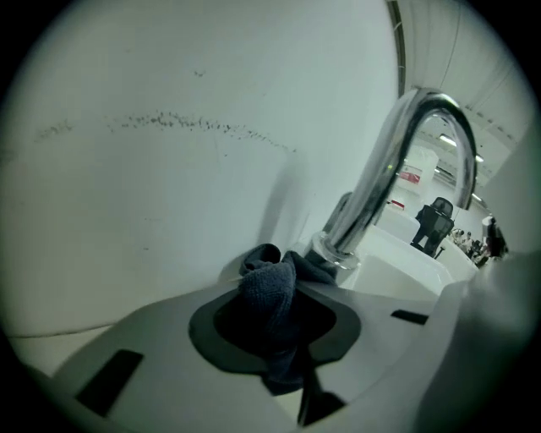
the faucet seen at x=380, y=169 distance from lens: 6 cm
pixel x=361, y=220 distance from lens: 7 cm
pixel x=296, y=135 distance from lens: 10 cm
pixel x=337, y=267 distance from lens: 9 cm
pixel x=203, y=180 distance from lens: 7 cm
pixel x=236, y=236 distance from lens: 11 cm
